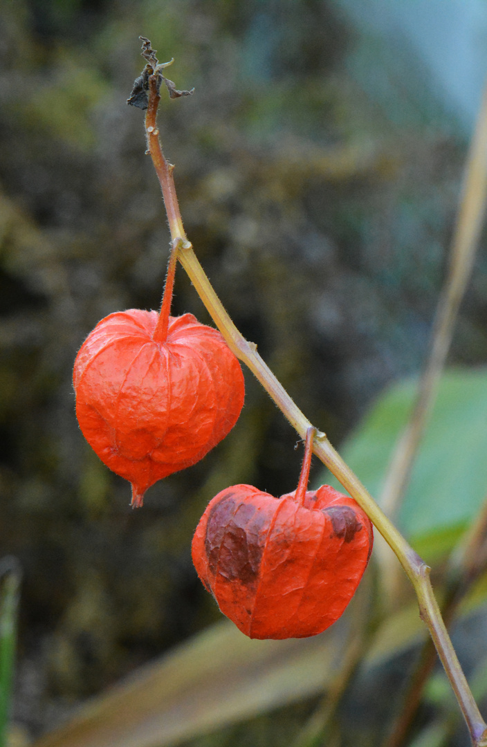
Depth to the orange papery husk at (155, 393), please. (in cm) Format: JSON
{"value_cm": 26.0}
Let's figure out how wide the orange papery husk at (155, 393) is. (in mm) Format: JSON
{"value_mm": 44}
